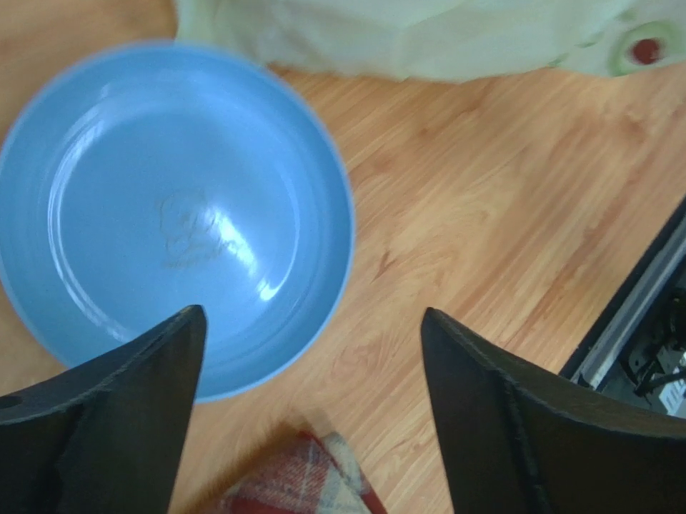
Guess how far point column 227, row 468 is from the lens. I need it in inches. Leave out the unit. 11.2
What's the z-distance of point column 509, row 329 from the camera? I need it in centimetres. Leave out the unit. 41.2
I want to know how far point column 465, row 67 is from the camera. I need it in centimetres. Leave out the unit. 29.8
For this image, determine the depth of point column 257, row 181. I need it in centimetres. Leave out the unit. 29.8
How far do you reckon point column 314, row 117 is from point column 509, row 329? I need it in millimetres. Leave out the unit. 252
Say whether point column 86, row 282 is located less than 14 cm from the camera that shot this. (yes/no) no
